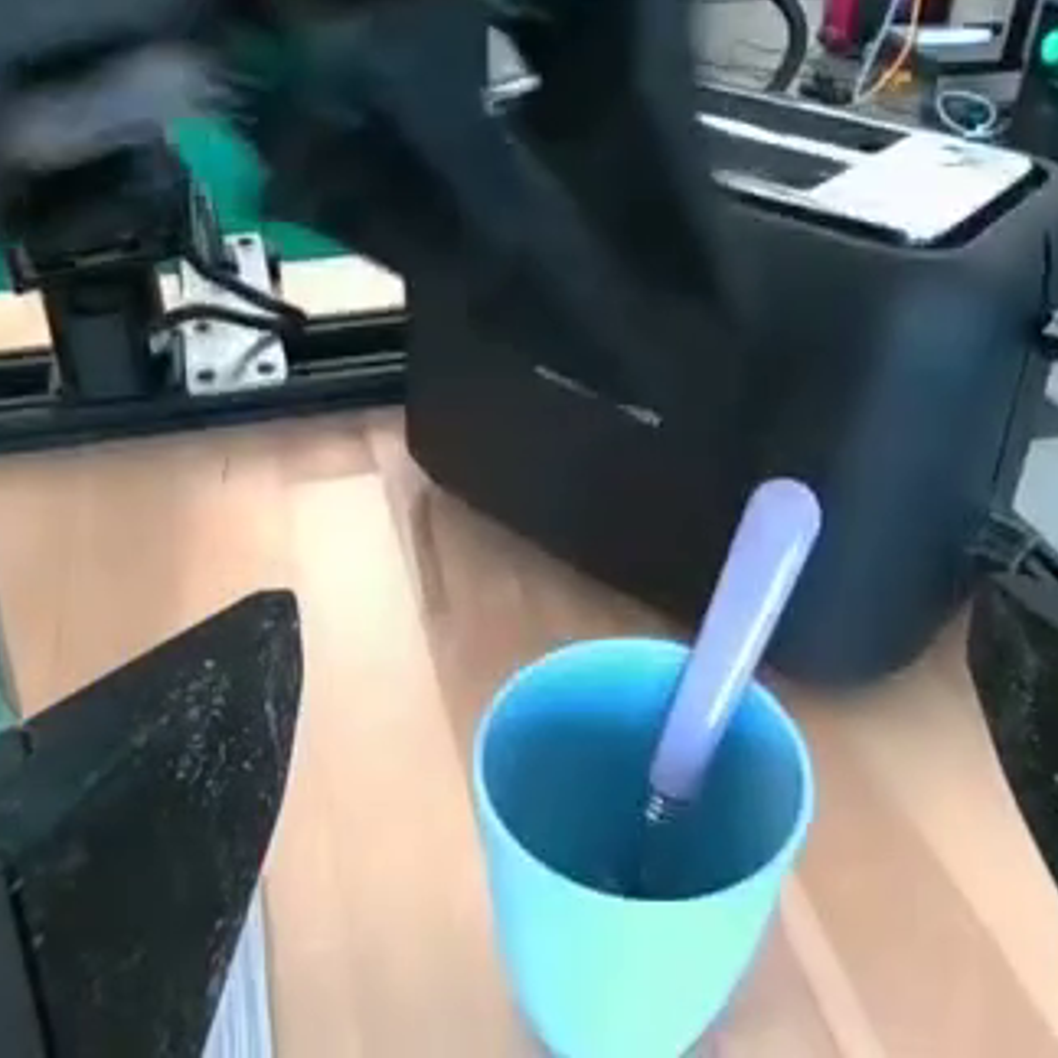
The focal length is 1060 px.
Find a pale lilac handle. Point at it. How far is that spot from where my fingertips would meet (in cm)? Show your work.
Where the fingertips would meet: pixel (619, 646), depth ≈ 10.9 cm
Pale lilac handle: pixel (733, 641), depth ≈ 26.6 cm
Ahead = object depth − fingertip depth = 26.6 − 10.9 = 15.7 cm
Right of the fingertips ≈ 4.4 cm
Down from the fingertips ≈ 2.6 cm
Straight-line distance = √(ahead² + right² + down²) = √(15.7² + 4.4² + 2.6²) = 16.5 cm
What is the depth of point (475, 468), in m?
0.465
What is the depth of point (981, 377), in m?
0.328
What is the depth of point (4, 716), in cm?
22.7
